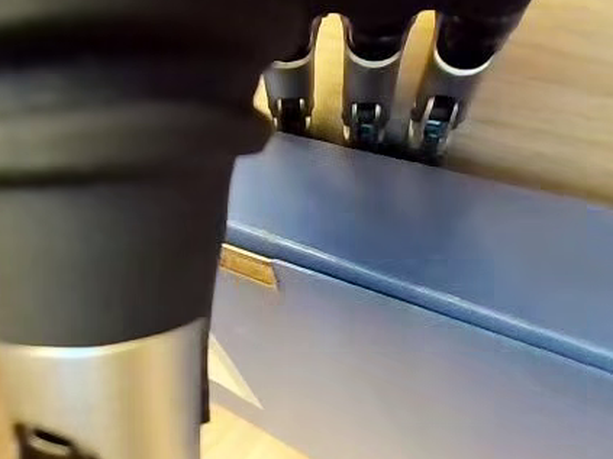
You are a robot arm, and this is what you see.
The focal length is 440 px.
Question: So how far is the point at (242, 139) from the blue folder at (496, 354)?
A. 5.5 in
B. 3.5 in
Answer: B. 3.5 in

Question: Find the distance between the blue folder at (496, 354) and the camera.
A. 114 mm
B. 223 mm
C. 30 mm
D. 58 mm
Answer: A. 114 mm

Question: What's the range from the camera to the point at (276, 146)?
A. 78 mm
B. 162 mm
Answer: B. 162 mm

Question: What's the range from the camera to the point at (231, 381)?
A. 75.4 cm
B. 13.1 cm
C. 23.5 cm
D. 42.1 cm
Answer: C. 23.5 cm

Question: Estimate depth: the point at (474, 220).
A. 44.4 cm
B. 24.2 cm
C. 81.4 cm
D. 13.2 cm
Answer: D. 13.2 cm

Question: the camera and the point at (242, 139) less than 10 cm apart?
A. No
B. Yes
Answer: B. Yes

